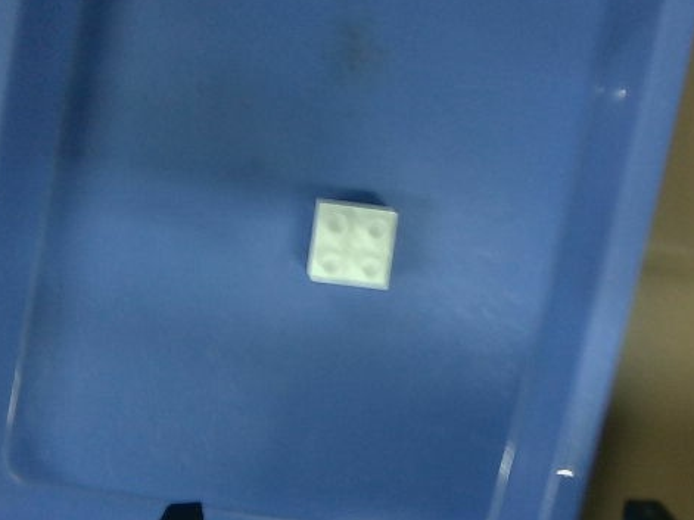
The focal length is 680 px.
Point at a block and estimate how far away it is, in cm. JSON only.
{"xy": [354, 233], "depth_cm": 27.5}
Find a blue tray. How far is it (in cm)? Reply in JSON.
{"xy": [193, 74], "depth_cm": 28.4}
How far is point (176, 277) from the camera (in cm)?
29.2
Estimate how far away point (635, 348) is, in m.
0.310
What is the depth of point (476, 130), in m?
0.295
